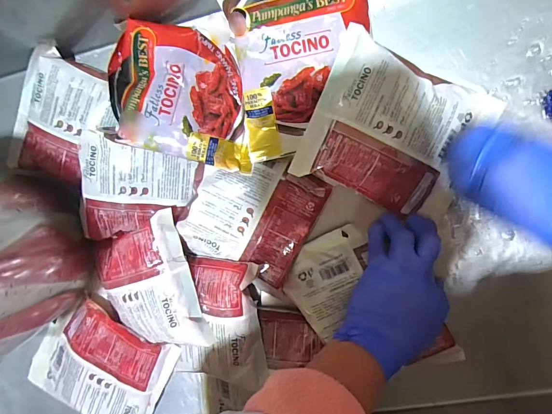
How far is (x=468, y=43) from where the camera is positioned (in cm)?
35.4

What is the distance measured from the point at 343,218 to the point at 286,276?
0.088 metres

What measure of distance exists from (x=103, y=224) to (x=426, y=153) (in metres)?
0.338

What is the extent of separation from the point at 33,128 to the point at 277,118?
25.6cm

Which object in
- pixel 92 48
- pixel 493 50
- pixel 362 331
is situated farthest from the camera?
pixel 92 48

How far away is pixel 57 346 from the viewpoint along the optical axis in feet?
1.400

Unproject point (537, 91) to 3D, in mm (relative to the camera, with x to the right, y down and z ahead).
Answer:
(256, -113, 349)

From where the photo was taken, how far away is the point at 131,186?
36.3cm

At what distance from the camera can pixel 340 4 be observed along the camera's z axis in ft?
1.073

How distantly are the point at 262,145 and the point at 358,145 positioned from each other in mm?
102

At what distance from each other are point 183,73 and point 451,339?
383mm

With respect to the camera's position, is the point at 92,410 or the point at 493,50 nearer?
the point at 493,50

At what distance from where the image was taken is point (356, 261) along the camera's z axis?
1.213ft

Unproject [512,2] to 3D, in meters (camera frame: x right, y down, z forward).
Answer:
(0.227, -0.196, 0.341)

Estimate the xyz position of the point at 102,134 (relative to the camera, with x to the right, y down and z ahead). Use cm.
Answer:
(-16.9, -7.0, 34.6)

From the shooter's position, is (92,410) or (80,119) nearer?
(80,119)

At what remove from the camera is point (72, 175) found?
1.250 feet

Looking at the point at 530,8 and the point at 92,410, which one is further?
the point at 92,410

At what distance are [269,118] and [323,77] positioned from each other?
6.6 cm

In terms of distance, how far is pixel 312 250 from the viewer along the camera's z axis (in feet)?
1.269

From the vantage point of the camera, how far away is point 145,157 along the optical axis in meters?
0.359

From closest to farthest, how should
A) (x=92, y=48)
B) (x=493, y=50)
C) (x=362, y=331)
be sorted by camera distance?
(x=362, y=331) < (x=493, y=50) < (x=92, y=48)

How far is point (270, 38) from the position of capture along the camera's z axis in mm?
331
